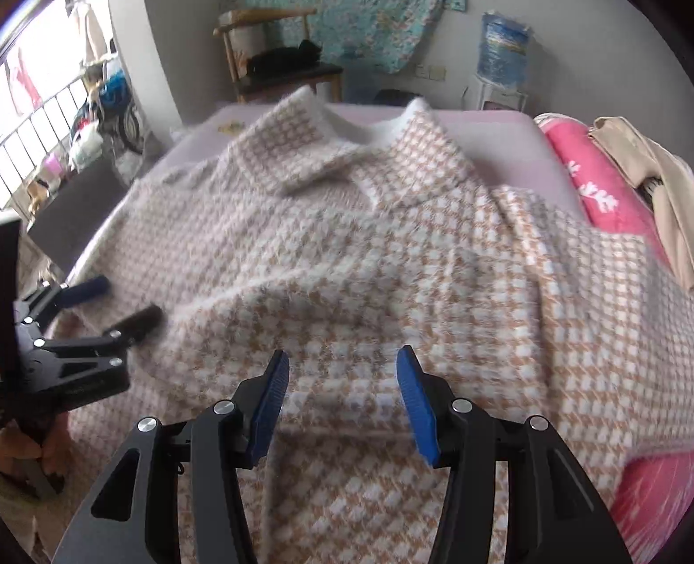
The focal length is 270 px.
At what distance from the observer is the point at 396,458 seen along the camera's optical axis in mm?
105

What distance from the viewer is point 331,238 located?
0.180 metres

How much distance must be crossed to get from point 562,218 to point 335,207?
189mm

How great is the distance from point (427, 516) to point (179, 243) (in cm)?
24.7

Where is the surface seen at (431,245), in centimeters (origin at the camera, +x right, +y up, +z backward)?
(5.6, 2.4, -17.5)

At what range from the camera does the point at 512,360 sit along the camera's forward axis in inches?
4.98

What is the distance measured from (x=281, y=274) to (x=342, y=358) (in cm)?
6.1

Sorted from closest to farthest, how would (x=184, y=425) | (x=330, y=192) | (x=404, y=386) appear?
(x=184, y=425), (x=404, y=386), (x=330, y=192)

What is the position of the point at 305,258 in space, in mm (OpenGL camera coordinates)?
(-26, 15, -167)

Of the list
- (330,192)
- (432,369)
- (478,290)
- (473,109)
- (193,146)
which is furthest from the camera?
(473,109)

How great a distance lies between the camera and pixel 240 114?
371 mm

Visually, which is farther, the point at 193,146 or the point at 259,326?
the point at 193,146

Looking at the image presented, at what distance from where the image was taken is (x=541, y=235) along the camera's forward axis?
0.153 m

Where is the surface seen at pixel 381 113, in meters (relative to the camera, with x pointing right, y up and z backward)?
(0.051, 0.244, -0.337)

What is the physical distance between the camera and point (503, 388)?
11.7cm

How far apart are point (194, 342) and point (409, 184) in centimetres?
19.2

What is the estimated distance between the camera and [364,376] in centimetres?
13.3

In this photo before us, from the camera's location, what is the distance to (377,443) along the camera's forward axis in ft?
0.360

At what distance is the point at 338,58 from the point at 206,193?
1434 millimetres

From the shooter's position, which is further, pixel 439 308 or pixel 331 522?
pixel 439 308

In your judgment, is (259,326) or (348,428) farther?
(259,326)

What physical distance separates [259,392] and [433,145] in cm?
22.7

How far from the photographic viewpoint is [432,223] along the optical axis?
0.606 ft
